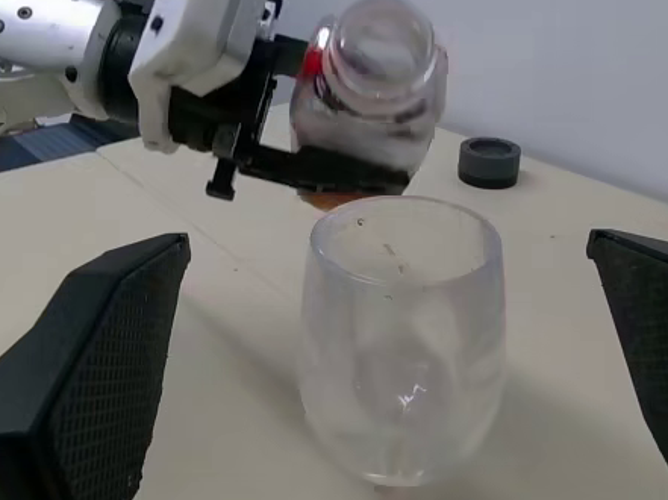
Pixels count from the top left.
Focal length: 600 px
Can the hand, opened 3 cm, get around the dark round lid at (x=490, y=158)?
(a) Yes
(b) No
b

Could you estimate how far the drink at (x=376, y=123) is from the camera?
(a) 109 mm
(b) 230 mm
b

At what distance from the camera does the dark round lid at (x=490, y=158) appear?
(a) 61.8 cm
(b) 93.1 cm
a

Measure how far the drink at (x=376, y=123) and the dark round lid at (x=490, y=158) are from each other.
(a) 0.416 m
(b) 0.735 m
a

